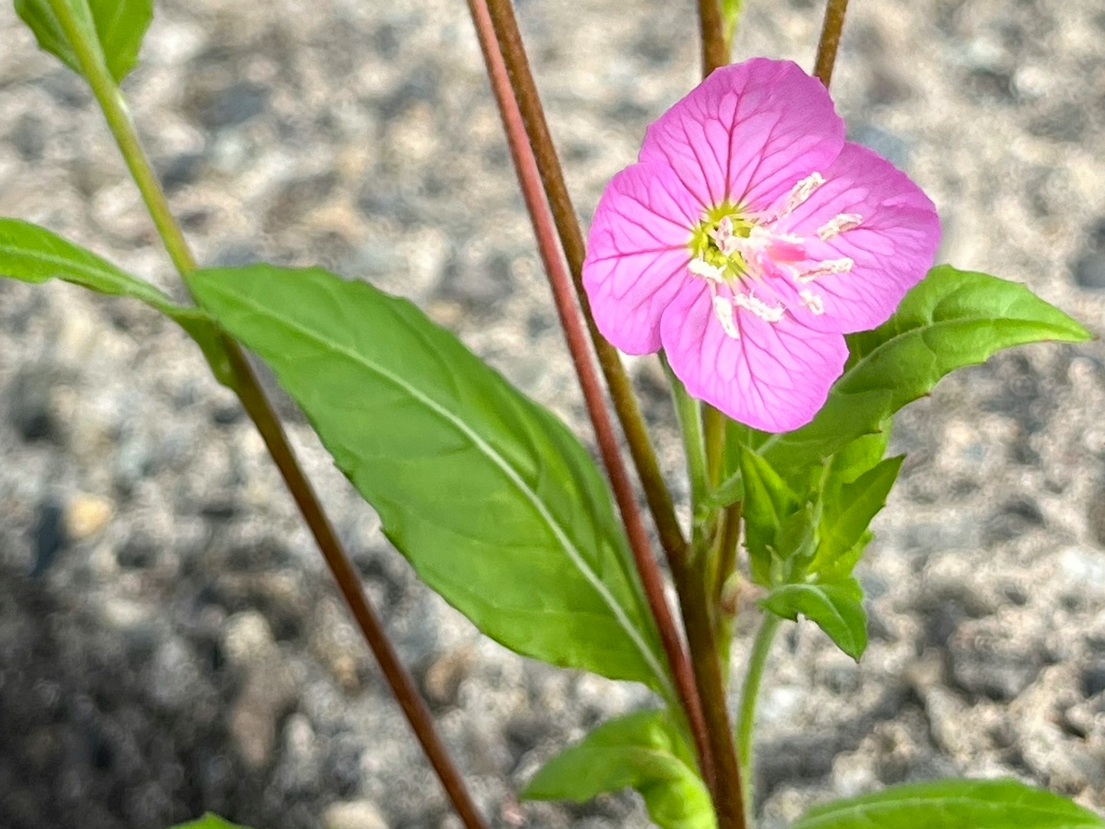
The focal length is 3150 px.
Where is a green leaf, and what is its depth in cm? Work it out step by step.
Position in the image: (451, 467)
Opposite edges: (254, 271), (670, 691)
Apparent span = √((670 - 254)² + (691 - 271)²) = 591 px
Actual span ≈ 2.9 cm
Depth = focal length × actual span / apparent span = 3150 × 2.9 / 591 = 15.5 cm
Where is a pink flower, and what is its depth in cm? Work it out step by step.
Position in the image: (754, 242)
Opposite edges: (701, 399), (811, 80)
Apparent span = √((811 - 701)² + (399 - 80)²) = 337 px
Actual span ≈ 1.5 cm
Depth = focal length × actual span / apparent span = 3150 × 1.5 / 337 = 14.0 cm
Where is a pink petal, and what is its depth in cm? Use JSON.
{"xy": [747, 133], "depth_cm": 14.2}
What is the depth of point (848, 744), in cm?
19.5
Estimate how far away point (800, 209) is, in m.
0.143
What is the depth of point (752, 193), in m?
0.143
